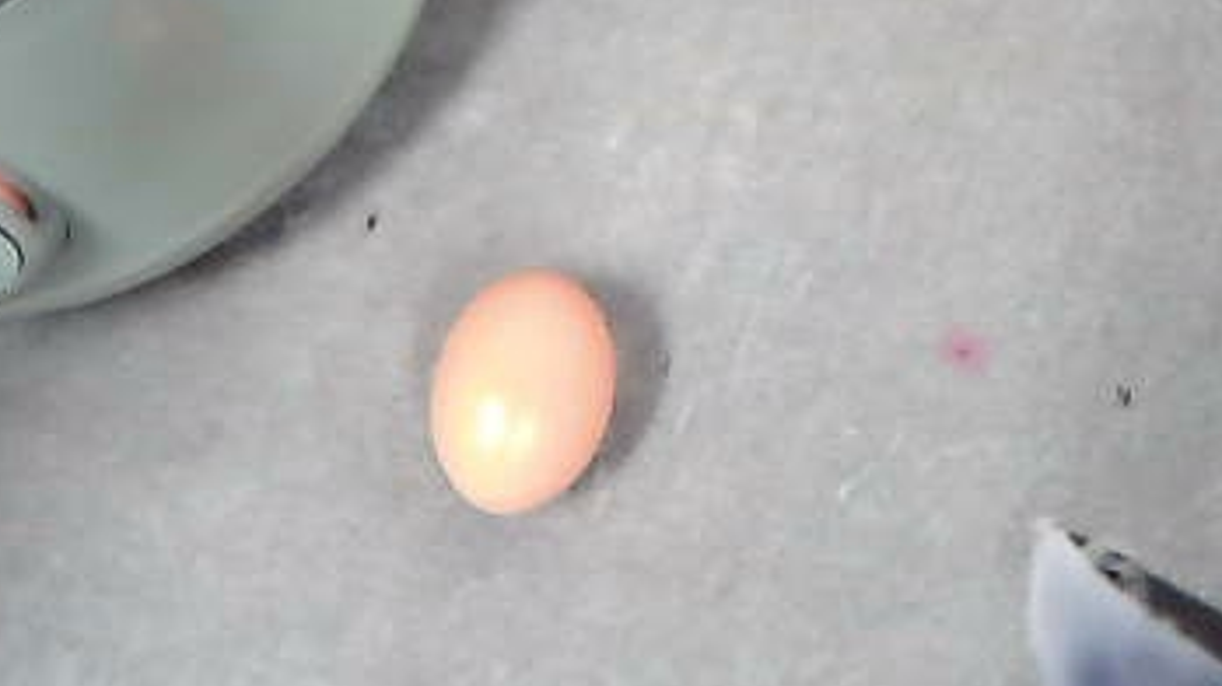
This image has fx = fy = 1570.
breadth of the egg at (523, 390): 4 centimeters
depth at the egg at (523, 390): 36 centimeters
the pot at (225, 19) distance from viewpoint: 35 centimeters
